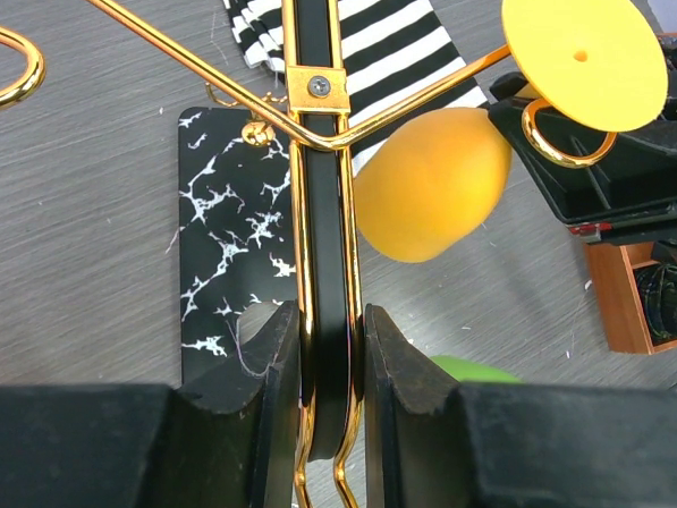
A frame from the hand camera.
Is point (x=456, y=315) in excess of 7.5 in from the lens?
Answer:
Yes
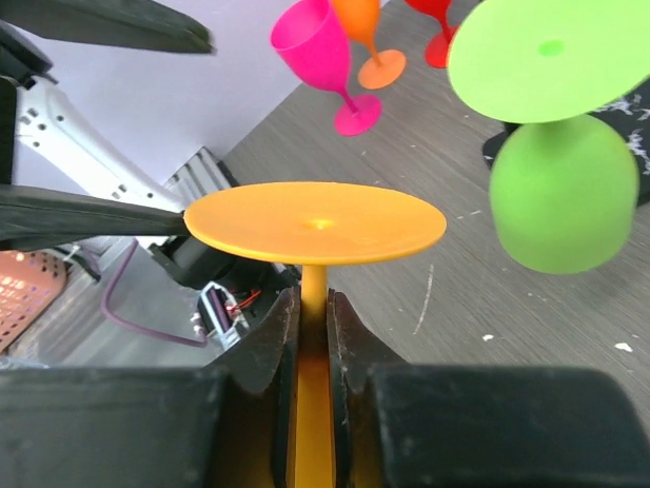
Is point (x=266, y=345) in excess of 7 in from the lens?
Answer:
No
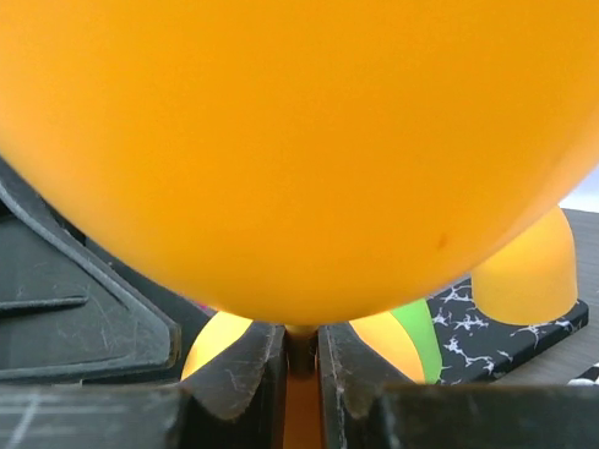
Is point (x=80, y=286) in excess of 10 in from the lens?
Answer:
No
